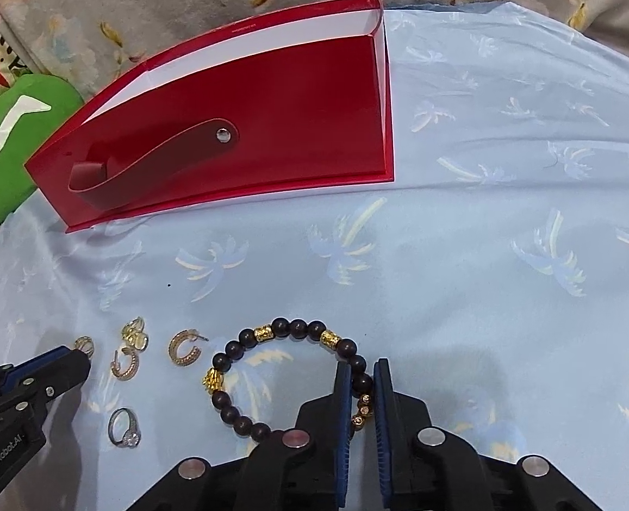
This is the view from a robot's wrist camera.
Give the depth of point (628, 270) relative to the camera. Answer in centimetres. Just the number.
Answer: 11.8
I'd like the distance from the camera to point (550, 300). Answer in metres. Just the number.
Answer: 0.122
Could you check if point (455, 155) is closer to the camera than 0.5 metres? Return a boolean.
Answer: true
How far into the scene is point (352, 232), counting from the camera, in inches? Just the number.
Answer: 6.9
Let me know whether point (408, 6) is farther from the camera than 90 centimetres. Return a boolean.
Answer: false
